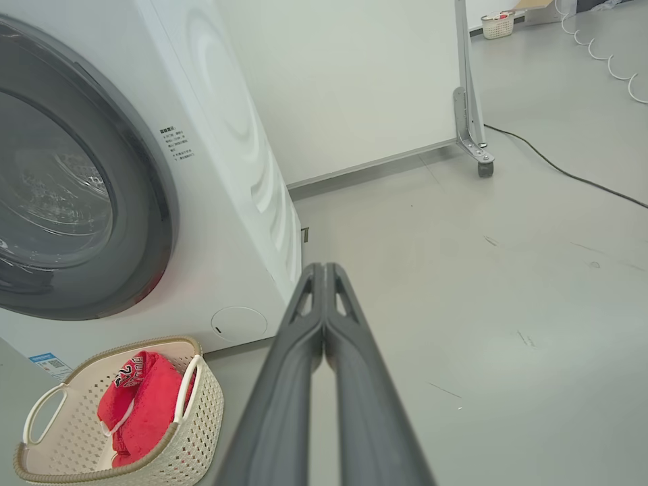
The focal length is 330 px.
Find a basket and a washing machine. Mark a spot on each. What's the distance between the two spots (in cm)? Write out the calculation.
Basket: pixel (65, 457), depth ≈ 54.1 cm
Washing machine: pixel (84, 194), depth ≈ 50.7 cm
Offset in the image plane ≈ 44.0 cm
Depth offset = 54.1 - 50.7 = 3.4 cm
Straight-line distance = sqrt(offset in the image plane^2 + depth offset^2) = sqrt(44.0^2 + 3.4^2) = 44.1 cm
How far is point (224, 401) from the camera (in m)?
0.628
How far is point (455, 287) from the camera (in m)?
0.679
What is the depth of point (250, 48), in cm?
85.0
